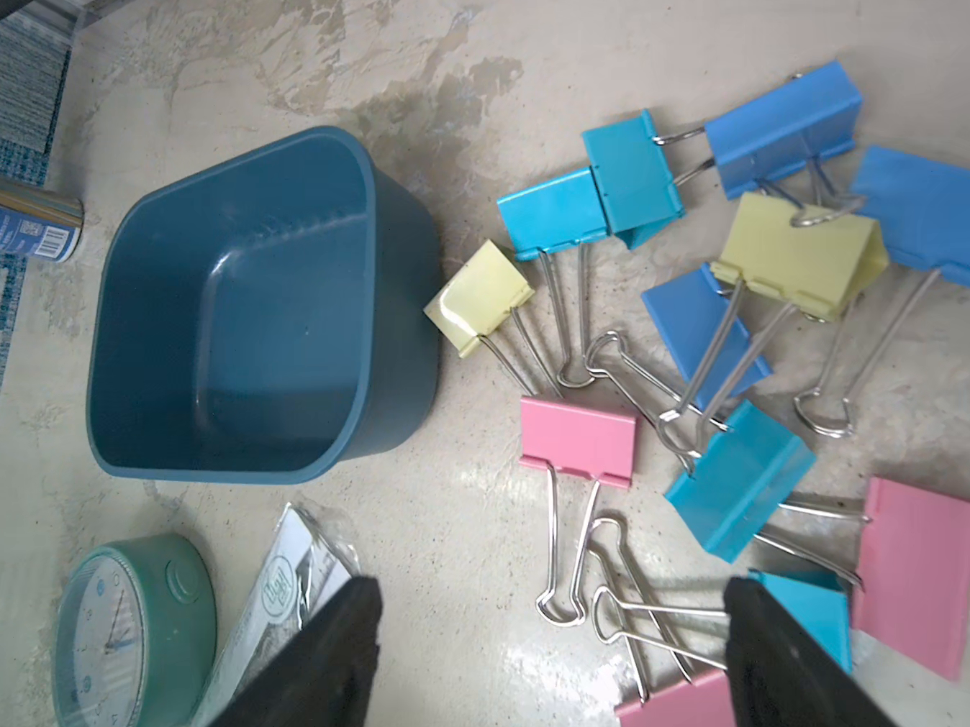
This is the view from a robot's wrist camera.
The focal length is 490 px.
**With the gripper camera view in mind, would the blue clip near (x=796, y=124) be wider than 7 cm? Answer in JSON.**
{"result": false}

**In which direction, left or right, would the blue clip near (x=796, y=124) need to slide to be horizontally centred in this wrist-camera image? Answer in JSON.**
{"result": "left"}

**The yellow clip near (x=488, y=288) is where the blue clip near (x=796, y=124) has to end up. Which way does it move, left or right? Answer in JSON.**
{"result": "left"}

**To end up at the pink clip near (x=580, y=441), should the blue clip near (x=796, y=124) be nudged left or right? Answer in JSON.**
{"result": "left"}

